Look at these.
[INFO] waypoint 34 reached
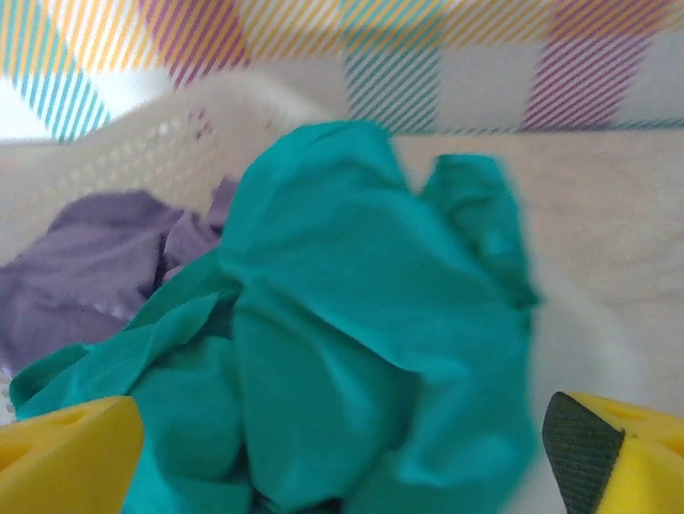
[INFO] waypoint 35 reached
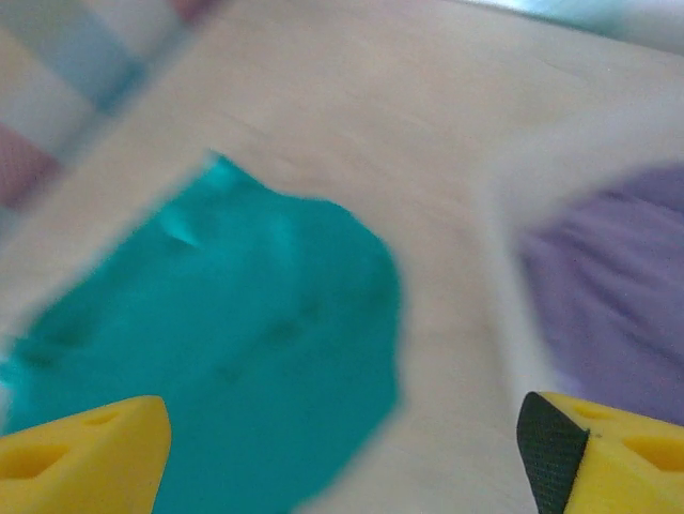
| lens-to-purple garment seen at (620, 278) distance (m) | 0.277 |
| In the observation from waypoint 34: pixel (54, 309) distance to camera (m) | 0.245 |
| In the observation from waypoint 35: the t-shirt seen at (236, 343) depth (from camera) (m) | 0.334 |
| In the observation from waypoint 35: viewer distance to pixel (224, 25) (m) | 0.542 |
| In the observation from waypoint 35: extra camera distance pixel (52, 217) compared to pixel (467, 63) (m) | 0.104 |
